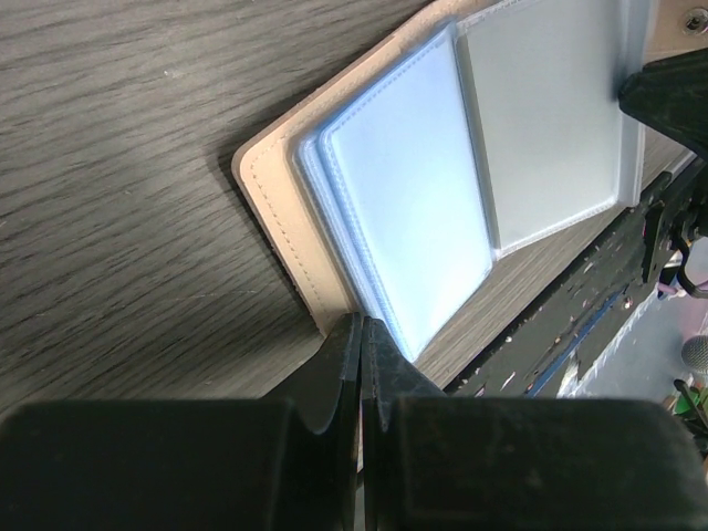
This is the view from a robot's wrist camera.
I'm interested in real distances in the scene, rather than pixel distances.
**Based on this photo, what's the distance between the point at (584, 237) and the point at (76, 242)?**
10.3 in

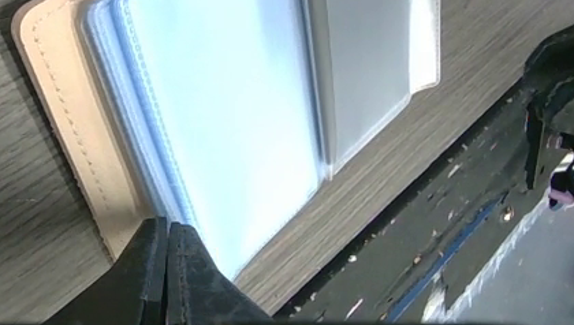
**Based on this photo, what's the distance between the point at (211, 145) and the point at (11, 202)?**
2.0 in

